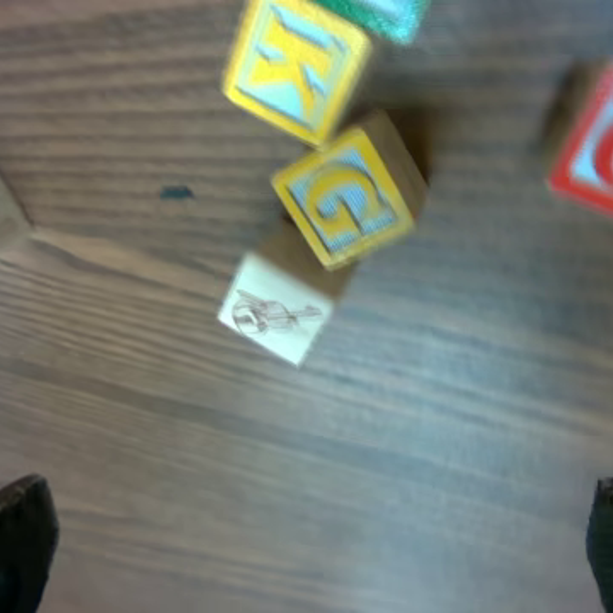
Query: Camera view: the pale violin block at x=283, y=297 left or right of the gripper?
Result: Left.
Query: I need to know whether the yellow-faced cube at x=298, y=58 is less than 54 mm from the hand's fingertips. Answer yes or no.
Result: No.
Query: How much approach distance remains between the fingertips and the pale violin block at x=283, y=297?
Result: About 8.1 cm.
